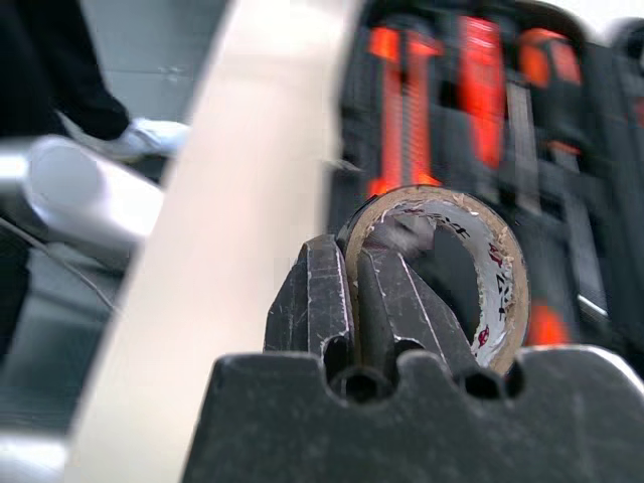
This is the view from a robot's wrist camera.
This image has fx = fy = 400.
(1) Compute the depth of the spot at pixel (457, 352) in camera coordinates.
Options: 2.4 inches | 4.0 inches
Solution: 2.4 inches
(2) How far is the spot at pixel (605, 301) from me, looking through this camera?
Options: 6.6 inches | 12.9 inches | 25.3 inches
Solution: 6.6 inches
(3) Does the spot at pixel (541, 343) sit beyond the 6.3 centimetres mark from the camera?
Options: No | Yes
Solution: Yes
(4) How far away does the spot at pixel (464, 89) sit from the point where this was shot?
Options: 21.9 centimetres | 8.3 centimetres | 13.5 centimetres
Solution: 21.9 centimetres
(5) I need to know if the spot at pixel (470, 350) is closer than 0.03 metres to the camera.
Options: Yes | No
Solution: No
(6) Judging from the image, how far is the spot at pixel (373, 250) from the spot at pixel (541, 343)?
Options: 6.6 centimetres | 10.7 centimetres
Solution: 10.7 centimetres
